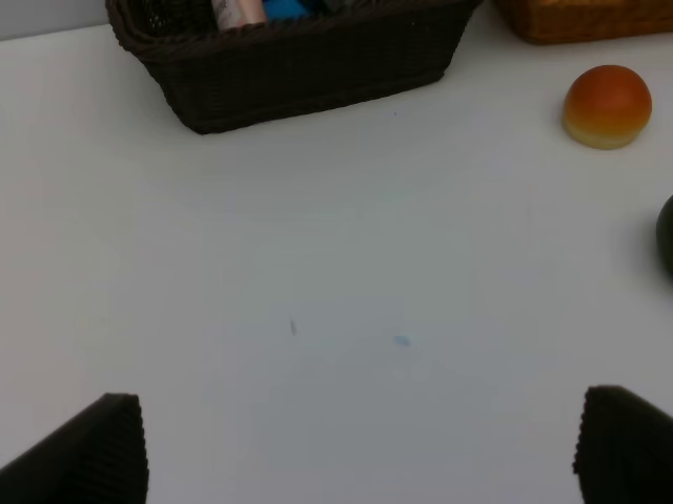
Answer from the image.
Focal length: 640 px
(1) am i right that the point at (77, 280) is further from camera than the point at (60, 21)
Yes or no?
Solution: No.
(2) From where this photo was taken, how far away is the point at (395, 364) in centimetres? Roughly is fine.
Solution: 42 centimetres.
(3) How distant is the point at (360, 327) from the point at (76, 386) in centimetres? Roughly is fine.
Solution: 19 centimetres.
